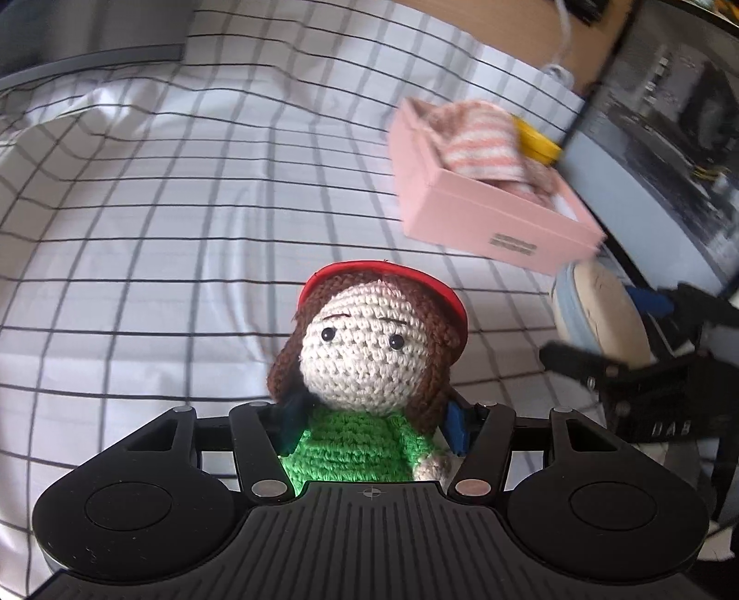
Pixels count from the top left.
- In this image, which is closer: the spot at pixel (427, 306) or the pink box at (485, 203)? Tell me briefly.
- The closer one is the spot at pixel (427, 306).
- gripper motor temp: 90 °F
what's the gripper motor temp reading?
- The gripper motor temp reads 90 °F.
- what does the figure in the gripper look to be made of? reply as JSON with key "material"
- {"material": "crocheted yarn"}
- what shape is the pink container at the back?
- rectangular, open-topped box
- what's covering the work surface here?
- white cloth with dark grid lines
